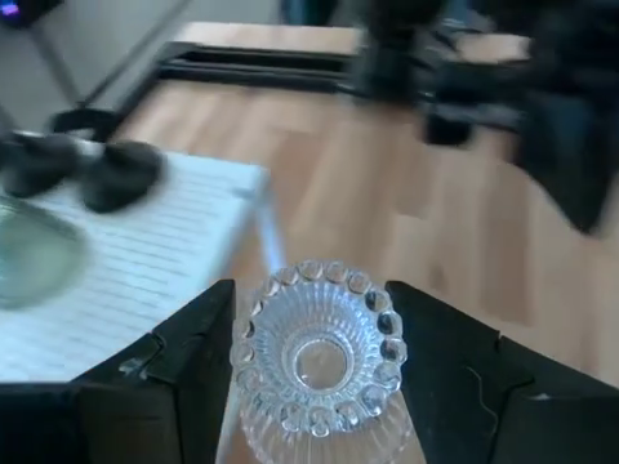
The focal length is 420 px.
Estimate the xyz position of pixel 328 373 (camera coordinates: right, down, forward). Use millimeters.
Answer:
(4, 33, 99)

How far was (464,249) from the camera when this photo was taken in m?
0.422

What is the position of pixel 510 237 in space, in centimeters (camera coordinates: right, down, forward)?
(19.6, 0.6, 42.7)

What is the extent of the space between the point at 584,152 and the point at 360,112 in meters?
0.363

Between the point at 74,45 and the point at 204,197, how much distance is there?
8.749 ft

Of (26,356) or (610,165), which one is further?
(610,165)

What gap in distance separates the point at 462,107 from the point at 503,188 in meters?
0.218

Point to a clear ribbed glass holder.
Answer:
[317, 361]

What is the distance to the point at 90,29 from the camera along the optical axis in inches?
94.22

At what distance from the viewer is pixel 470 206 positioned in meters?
0.455

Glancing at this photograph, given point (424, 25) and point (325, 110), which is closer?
point (424, 25)

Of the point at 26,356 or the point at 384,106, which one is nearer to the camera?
the point at 26,356

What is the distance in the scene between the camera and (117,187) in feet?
0.894

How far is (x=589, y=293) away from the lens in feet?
1.263

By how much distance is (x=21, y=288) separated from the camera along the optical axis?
0.774 ft

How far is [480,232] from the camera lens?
0.433 metres

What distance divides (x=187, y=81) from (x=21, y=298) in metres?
0.505

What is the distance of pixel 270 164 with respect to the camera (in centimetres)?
51.6
